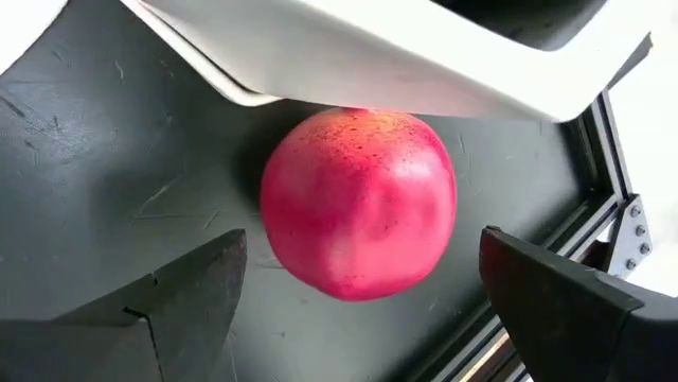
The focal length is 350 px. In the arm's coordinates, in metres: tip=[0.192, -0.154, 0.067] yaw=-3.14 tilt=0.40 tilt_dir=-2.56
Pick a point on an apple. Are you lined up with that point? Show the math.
Apple: at (358, 202)
Where the gripper would land: (370, 248)
Offset right in the picture: about -0.004 m
Offset up in the picture: about 0.015 m
Picture right, in the arm's axes = (cos(yaw), sin(yaw)) = (cos(-3.14), sin(-3.14)) = (-1.000, -0.002)
Picture up, in the arm's axes = (-sin(yaw), cos(yaw)) = (0.002, -1.000)
Move = offset right * picture right + offset up * picture up = -0.004 * (-1.000, -0.002) + 0.015 * (0.002, -1.000) = (0.004, -0.015) m
Target = tip + move = (0.192, -0.154) + (0.004, -0.015) = (0.196, -0.169) m
Distance to move = sqrt(0.004^2 + (-0.015)^2) = 0.016 m
Lined up (within 0.02 m)? 0.016 < 0.02, so yes
